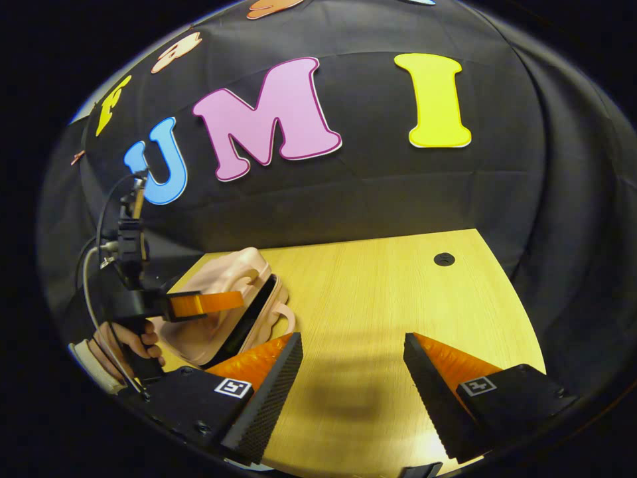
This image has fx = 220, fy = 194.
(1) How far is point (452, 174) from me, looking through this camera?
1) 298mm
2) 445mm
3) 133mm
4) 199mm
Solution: 2
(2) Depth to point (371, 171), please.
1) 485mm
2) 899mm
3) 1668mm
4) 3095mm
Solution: 1
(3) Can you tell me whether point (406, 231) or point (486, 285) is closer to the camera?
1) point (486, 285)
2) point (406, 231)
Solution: 1
